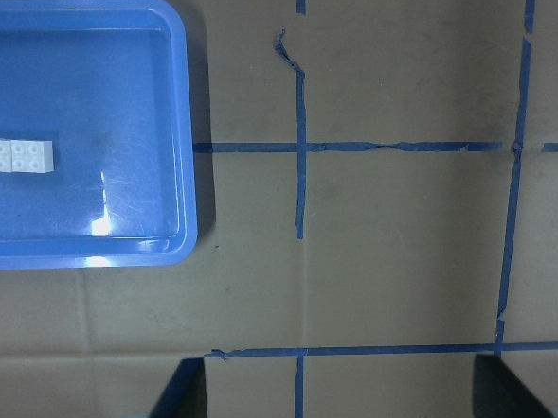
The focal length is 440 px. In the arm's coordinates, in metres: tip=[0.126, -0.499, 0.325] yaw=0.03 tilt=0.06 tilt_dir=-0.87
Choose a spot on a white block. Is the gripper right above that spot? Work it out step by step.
White block: pixel (4, 145)
Where the gripper would land: (305, 219)
Offset right in the image ≈ -0.303 m
Offset up in the image ≈ 0.086 m
Image right, in the arm's axes = (cos(yaw), sin(yaw)) = (cos(0.03), sin(0.03)) = (1.000, 0.030)
Image up, in the arm's axes = (-sin(yaw), cos(yaw)) = (-0.030, 1.000)
Move = offset right · image right + offset up · image up = -0.303 · (1.000, 0.030) + 0.086 · (-0.030, 1.000) = (-0.306, 0.077) m
Goal = tip + move = (0.126, -0.499) + (-0.306, 0.077) = (-0.180, -0.422) m
Length of the move = √((-0.306)² + 0.077²) = 0.316 m
Lined up (within 0.02 m)? 0.316 ≥ 0.02, so no
